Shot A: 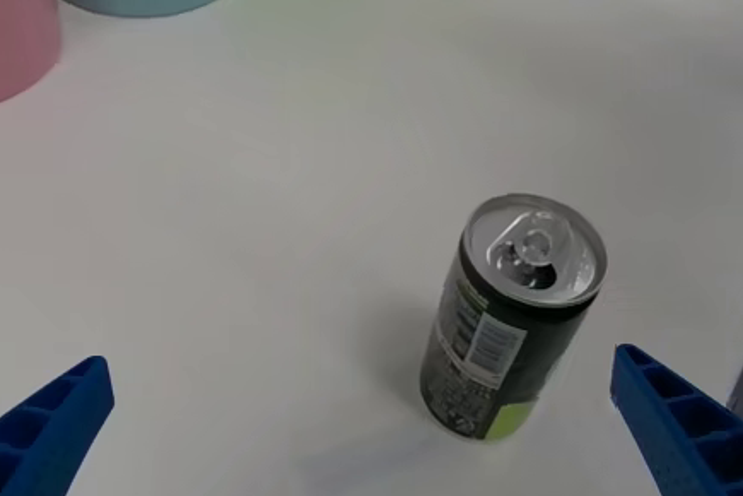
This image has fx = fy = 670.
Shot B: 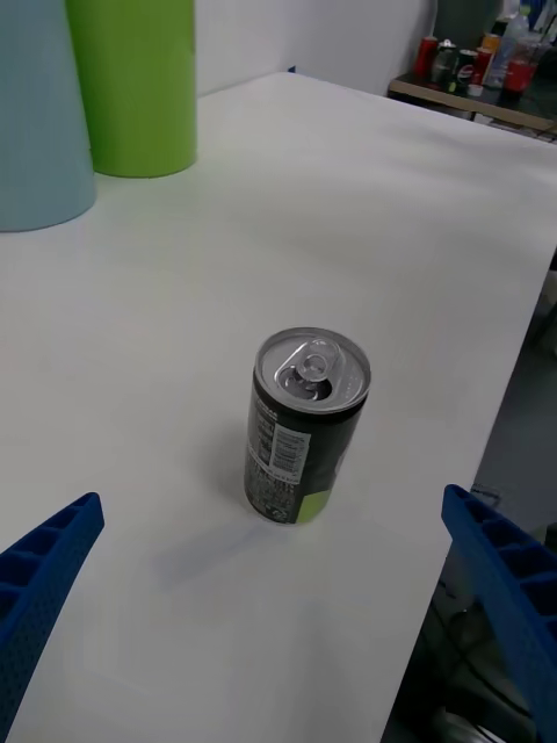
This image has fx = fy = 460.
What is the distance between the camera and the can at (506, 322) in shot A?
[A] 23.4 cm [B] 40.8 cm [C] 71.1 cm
A
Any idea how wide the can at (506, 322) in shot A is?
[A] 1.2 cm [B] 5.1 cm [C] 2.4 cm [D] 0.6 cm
B
